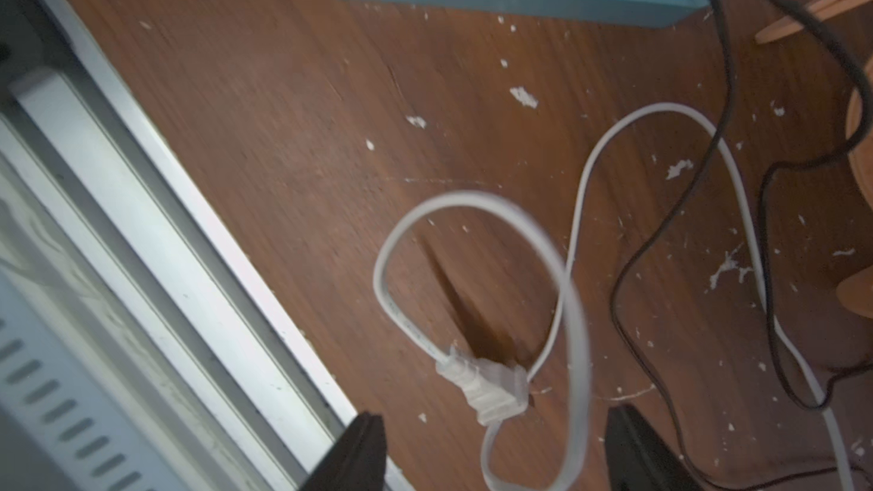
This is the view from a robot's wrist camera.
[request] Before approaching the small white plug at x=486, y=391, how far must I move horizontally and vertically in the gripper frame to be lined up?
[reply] right by 5 mm, then down by 67 mm
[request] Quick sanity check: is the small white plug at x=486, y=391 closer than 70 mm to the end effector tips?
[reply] no
